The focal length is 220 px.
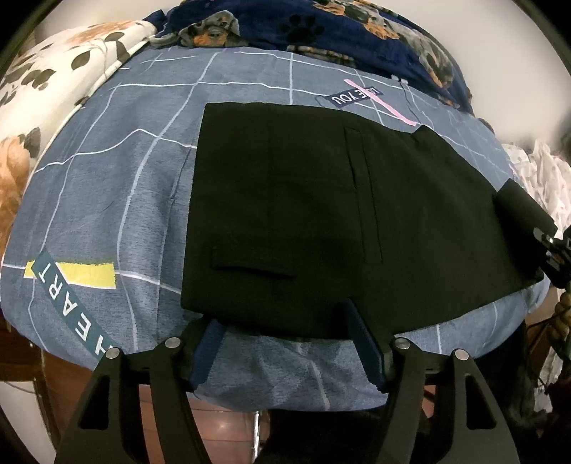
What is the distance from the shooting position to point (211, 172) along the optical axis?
0.131 m

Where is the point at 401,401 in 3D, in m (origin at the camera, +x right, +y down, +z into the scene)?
(0.033, 0.046, 0.044)

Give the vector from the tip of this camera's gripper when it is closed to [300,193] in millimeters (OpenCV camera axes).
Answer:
(9, -64, 5)

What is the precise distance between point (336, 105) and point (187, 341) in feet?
0.918

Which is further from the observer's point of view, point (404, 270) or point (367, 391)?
point (404, 270)

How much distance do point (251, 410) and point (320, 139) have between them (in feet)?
0.620

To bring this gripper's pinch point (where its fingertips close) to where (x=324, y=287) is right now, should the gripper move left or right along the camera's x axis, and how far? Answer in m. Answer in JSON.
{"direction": "right", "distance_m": 0.022}

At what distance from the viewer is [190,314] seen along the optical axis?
0.370ft

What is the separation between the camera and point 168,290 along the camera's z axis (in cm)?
11.1

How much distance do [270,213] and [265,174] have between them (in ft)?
0.089

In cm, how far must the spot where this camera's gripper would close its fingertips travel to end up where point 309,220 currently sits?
5.0

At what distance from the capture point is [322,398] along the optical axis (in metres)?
0.108

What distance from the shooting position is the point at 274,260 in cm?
12.0

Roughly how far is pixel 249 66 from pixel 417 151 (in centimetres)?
25.4

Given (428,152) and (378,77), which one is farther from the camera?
(378,77)

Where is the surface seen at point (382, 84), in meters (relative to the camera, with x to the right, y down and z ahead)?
(0.177, -0.292, 0.302)

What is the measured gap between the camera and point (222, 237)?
11.8cm

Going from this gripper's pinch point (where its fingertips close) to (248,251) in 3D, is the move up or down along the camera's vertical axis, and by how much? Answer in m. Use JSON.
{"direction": "up", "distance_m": 0.030}

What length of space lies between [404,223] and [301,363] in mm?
124

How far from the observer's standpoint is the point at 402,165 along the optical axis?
0.170 metres

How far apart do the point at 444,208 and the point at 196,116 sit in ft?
0.852

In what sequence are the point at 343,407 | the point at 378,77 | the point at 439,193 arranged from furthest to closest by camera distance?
the point at 378,77
the point at 439,193
the point at 343,407

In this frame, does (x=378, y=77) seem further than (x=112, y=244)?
Yes

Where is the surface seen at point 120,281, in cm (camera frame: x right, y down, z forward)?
(-10.7, 2.6, 11.1)

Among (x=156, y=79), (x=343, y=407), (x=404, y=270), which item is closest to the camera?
(x=343, y=407)

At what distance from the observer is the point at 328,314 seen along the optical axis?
0.118m

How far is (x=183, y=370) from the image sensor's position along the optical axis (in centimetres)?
6.1
